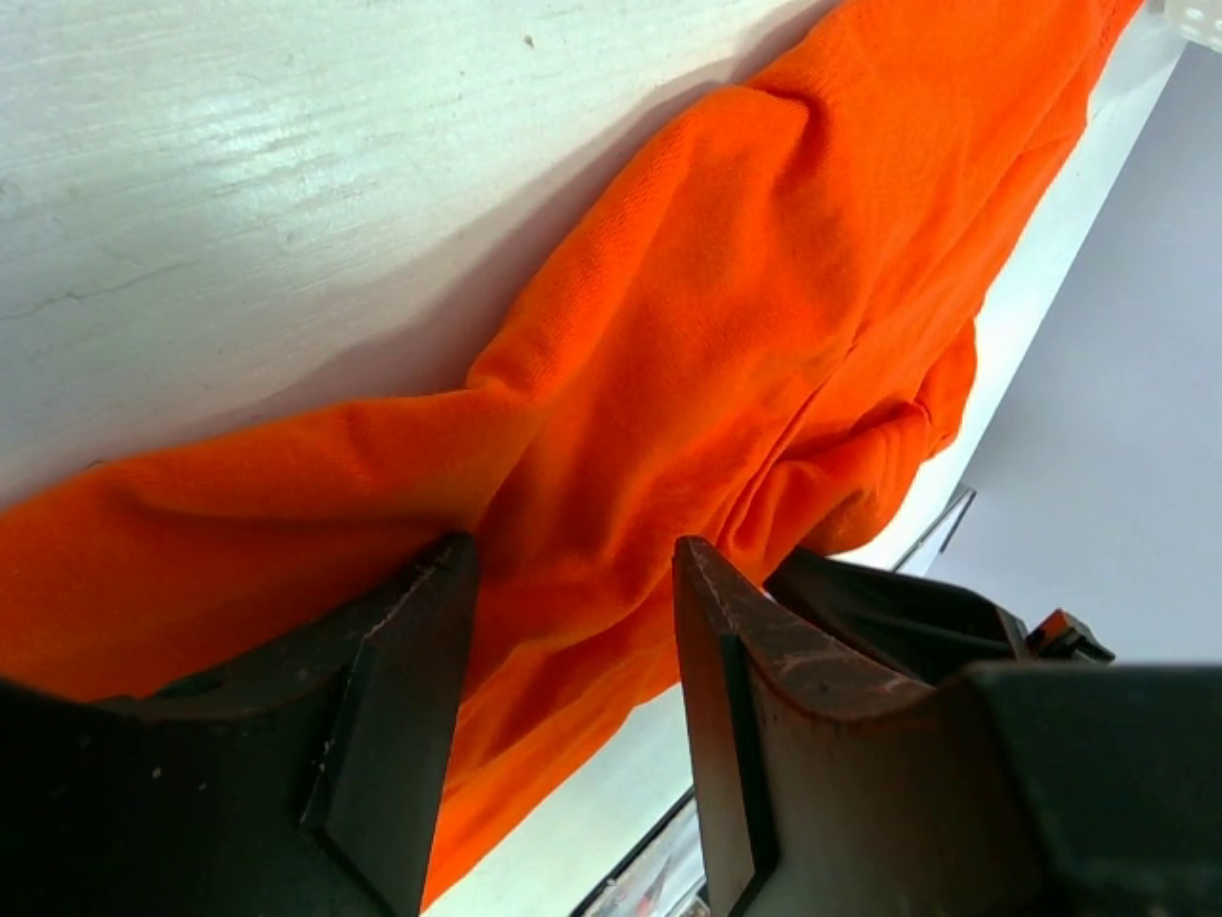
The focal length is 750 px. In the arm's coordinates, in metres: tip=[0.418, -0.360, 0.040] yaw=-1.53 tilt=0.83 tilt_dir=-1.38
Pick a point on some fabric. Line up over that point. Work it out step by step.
Fabric: pixel (736, 362)
Going straight down, the gripper lands at: (553, 538)
Gap right in the image ≈ 0.046 m
Gap up in the image ≈ 0.023 m
Image right, in the arm's axes = (cos(yaw), sin(yaw)) = (cos(-1.53), sin(-1.53)) = (0.041, -0.999)
Image up, in the arm's axes = (-sin(yaw), cos(yaw)) = (0.999, 0.041)
Move = gap right × image right + gap up × image up = 0.046 × (0.041, -0.999) + 0.023 × (0.999, 0.041) = (0.025, -0.045) m
New position = tip + move = (0.418, -0.360) + (0.025, -0.045) = (0.443, -0.405) m
Length of the move = √(0.025² + (-0.045)²) = 0.051 m
Lined up to begin with (within 0.02 m)? 0.051 ≥ 0.02, so no
